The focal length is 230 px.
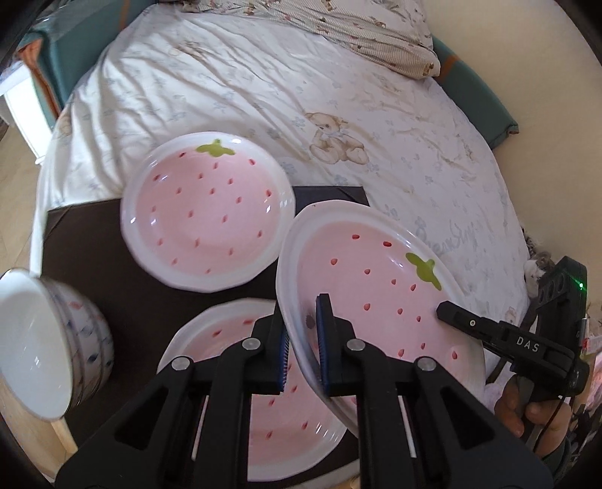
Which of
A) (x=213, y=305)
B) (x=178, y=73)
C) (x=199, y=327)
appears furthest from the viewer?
(x=178, y=73)

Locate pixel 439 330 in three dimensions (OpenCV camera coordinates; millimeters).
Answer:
(118, 76, 164)

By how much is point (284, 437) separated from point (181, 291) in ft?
0.636

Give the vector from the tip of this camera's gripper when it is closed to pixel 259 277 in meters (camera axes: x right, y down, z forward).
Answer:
(-0.048, 0.005, 0.122)

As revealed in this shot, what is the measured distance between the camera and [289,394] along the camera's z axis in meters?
0.207

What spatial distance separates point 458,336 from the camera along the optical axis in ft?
0.515

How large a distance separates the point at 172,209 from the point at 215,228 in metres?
0.057

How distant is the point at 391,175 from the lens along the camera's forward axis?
0.383m

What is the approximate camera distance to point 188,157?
0.254 metres

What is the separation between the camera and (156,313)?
0.197 m

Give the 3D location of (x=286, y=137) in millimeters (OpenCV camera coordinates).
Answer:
(-25, -166, 342)

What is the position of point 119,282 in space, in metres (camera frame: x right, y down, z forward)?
(-0.198, 0.044, 0.190)

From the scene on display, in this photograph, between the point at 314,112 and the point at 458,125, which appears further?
the point at 458,125

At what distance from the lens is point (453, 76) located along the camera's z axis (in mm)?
750

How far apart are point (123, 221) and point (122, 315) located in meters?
0.098

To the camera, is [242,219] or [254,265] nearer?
[254,265]

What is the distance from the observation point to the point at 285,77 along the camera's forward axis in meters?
0.396

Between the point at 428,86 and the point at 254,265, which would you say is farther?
the point at 428,86

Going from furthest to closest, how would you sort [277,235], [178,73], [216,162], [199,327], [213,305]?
1. [178,73]
2. [216,162]
3. [277,235]
4. [213,305]
5. [199,327]

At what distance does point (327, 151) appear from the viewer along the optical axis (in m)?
0.360

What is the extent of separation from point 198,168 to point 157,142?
0.290ft

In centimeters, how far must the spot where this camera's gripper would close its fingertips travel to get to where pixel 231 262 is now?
13.0

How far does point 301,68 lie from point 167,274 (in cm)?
51.1

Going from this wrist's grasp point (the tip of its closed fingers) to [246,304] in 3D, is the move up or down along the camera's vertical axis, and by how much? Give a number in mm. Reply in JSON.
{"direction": "down", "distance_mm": 25}

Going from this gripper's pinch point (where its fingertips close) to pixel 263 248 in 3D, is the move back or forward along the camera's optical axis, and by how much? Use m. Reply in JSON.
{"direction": "forward", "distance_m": 0.116}

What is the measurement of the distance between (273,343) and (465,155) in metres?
0.791

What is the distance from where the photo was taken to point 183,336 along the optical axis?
0.177 m
